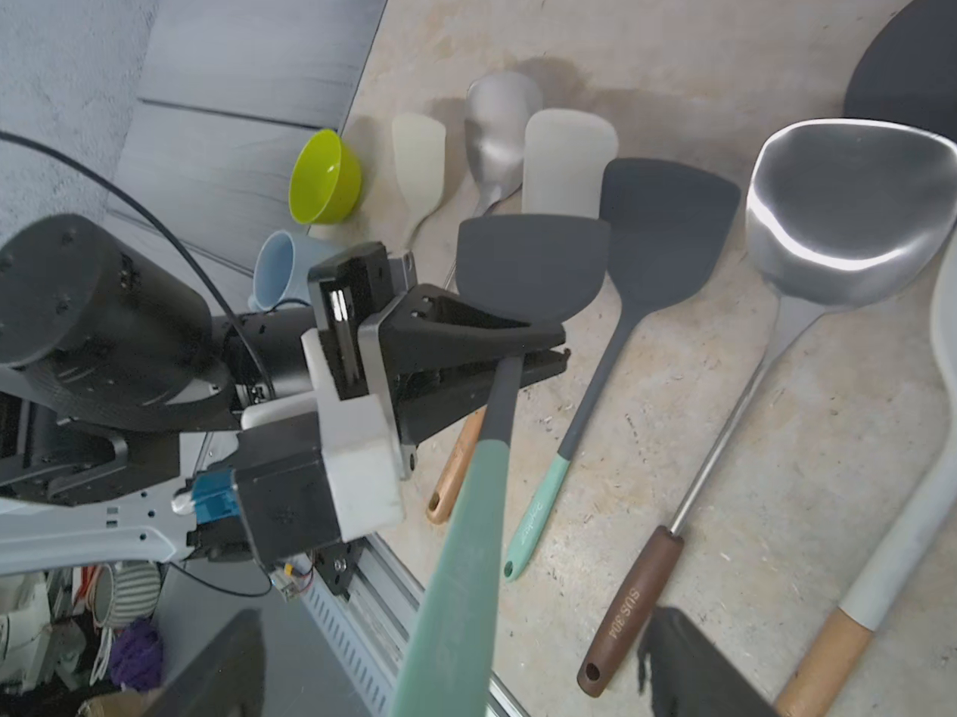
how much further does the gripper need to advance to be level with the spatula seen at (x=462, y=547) 27 millimetres in the pointing direction.
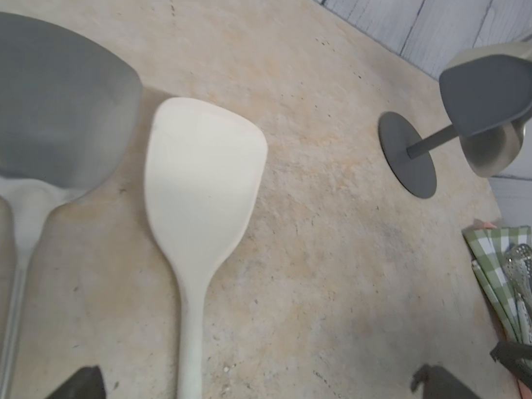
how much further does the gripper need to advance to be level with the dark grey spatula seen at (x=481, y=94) 320 millimetres in the pointing direction.
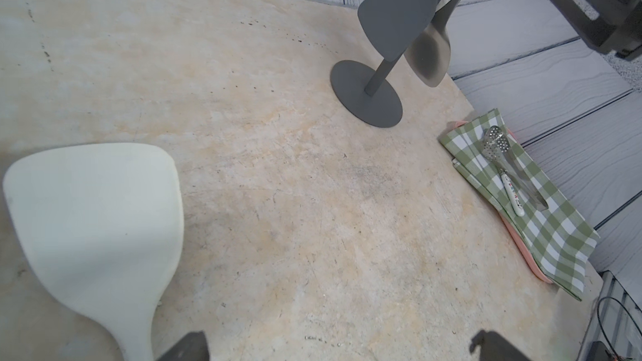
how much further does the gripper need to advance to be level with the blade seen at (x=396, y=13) 320 millimetres in the pointing direction.
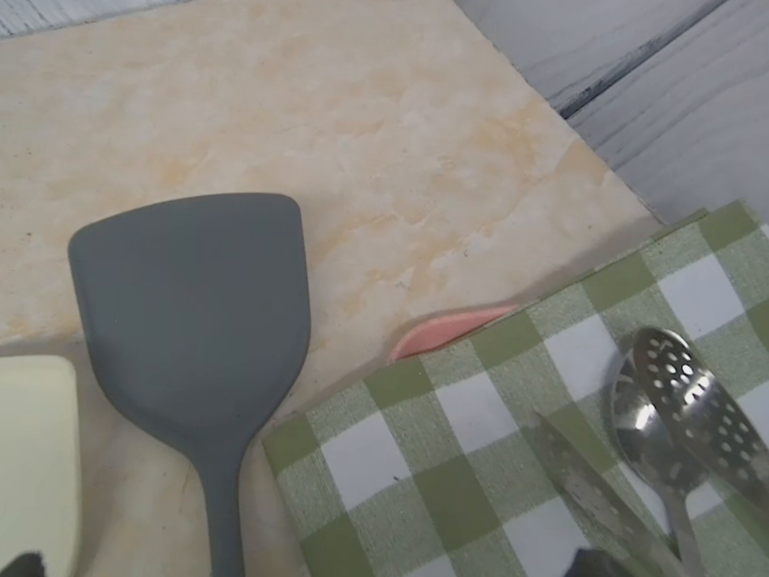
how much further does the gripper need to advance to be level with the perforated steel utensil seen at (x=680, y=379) 86 millimetres in the pointing direction.
